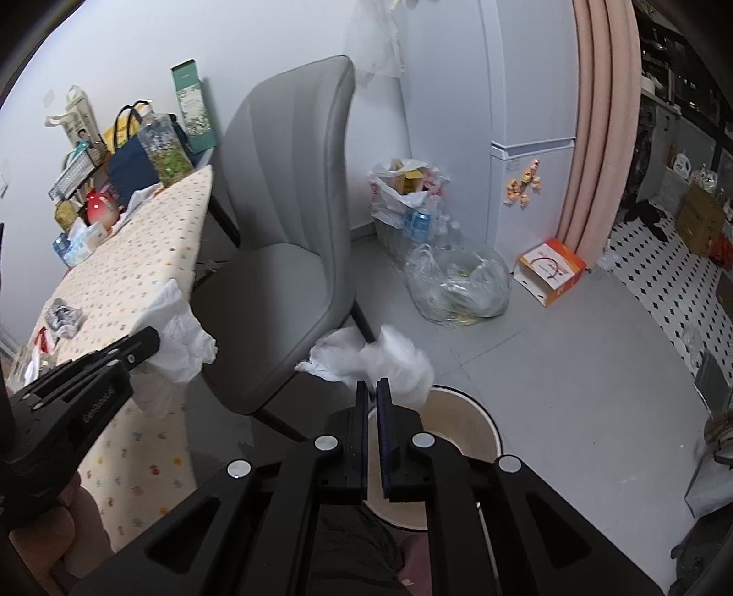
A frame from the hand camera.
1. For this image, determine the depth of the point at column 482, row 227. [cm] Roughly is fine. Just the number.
91
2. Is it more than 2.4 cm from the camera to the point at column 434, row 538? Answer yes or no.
Yes.
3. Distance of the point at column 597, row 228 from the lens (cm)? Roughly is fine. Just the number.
79
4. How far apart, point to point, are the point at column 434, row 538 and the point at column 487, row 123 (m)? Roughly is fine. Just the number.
0.87
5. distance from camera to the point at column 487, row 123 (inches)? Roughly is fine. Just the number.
24
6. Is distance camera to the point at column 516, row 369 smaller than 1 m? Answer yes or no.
Yes.
